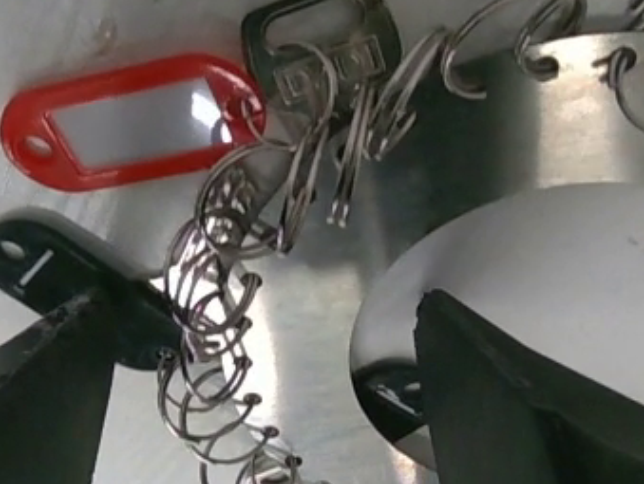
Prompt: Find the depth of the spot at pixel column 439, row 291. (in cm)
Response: 14.4 cm.

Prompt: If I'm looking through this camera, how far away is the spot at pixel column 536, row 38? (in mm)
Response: 118 mm.

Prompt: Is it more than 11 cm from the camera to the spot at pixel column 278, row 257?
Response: Yes.

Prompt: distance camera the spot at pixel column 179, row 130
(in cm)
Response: 12.9 cm.

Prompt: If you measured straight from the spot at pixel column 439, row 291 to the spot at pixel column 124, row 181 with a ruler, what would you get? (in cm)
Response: 6.3 cm.

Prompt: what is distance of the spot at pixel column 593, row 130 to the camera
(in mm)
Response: 128 mm.

